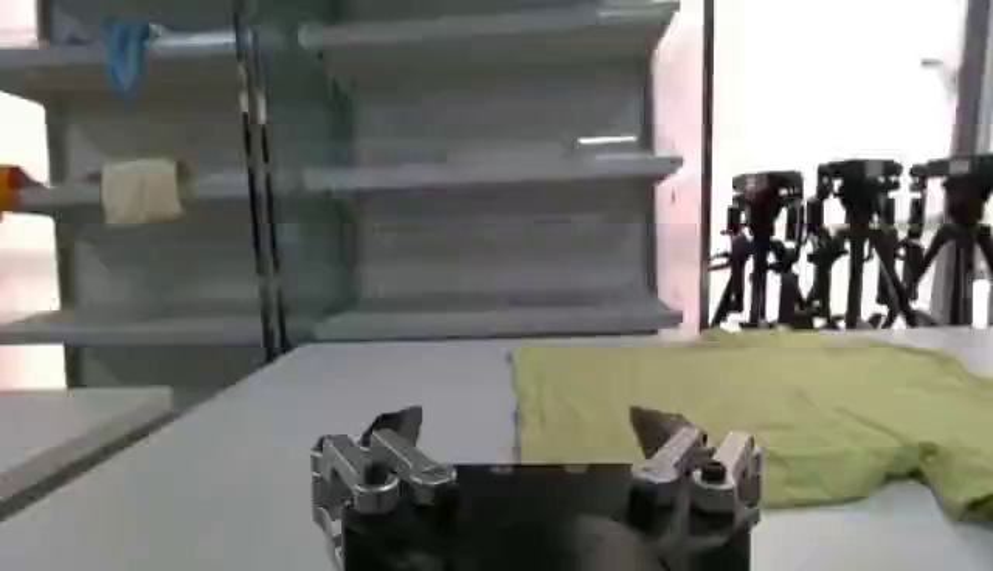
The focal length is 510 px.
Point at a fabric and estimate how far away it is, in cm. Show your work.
Position in the image: (143, 183)
Edge pixels: (103, 196), (183, 186)
Span in pixels = √((183 − 103)² + (196 − 186)²) = 81 px
True span ≈ 19.5 cm
Distance from the camera = focal length × true span ÷ span in pixels = 510 × 19.5 ÷ 81 = 122.8 cm
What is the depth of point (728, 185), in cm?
164.9
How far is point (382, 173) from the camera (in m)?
1.20
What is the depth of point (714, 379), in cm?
57.5
